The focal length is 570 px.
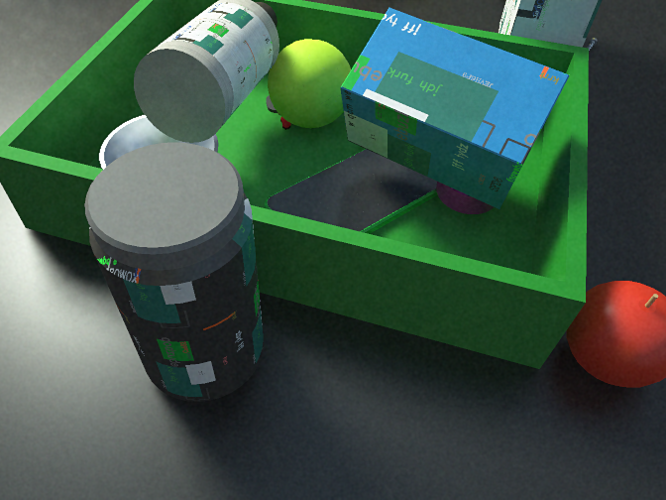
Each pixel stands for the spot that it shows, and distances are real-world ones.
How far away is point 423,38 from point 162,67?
0.17m

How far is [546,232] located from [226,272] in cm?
24.1

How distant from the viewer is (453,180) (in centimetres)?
41.3

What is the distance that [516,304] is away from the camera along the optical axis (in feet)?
1.08

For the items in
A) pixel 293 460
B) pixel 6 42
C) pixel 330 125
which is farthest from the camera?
pixel 6 42

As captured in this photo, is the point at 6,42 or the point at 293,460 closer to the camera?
the point at 293,460

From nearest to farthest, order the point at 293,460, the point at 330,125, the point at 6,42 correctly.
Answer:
1. the point at 293,460
2. the point at 330,125
3. the point at 6,42

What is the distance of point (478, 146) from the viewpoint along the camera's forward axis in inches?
13.90

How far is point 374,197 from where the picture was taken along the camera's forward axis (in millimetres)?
444

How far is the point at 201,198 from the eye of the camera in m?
0.25

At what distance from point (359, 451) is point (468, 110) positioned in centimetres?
21.6

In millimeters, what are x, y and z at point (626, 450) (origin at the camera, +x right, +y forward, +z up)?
(169, 338, -116)

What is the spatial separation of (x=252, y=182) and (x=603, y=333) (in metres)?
0.27

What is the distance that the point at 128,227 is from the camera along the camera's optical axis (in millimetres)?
239

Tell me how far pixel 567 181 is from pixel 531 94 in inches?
2.41

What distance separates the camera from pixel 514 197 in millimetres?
462

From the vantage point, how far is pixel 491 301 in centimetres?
33.2

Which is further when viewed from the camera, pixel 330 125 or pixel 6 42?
pixel 6 42

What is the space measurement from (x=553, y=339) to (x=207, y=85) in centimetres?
26.5

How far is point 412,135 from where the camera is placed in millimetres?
383

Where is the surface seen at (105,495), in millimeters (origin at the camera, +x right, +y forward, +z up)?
(-124, 305, -134)

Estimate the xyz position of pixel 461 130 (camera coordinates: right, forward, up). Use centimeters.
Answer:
(7.9, 35.6, 7.4)
